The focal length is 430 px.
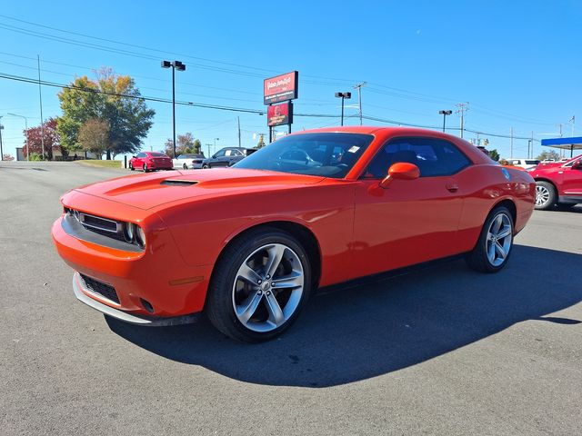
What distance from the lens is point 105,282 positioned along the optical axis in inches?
101

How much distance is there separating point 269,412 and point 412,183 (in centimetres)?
230

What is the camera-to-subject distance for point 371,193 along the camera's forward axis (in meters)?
3.32

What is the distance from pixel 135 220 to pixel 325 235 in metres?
1.29

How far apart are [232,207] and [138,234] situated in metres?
0.57

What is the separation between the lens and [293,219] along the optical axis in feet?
9.39

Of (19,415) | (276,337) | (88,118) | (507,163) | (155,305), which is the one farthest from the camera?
(88,118)

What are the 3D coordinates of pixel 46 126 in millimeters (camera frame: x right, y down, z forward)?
(-43758, -16379, 76312)

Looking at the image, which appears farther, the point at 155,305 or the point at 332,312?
the point at 332,312

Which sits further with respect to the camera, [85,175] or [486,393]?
[85,175]

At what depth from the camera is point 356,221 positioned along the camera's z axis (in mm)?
3203

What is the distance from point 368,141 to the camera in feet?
11.9

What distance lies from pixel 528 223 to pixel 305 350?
764 centimetres

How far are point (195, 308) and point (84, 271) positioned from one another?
0.77m

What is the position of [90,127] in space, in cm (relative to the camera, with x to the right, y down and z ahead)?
(-2761, -1246, 5862)

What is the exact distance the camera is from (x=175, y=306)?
252 cm

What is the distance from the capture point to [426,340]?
3025 millimetres

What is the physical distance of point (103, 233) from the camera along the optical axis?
8.93ft

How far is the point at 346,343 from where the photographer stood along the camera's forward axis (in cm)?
293

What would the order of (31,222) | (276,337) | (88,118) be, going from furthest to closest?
(88,118) → (31,222) → (276,337)

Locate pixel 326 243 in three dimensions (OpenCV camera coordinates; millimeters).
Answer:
(258, 186, 3055)

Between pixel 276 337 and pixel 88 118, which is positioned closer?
pixel 276 337

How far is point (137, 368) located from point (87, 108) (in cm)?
7097
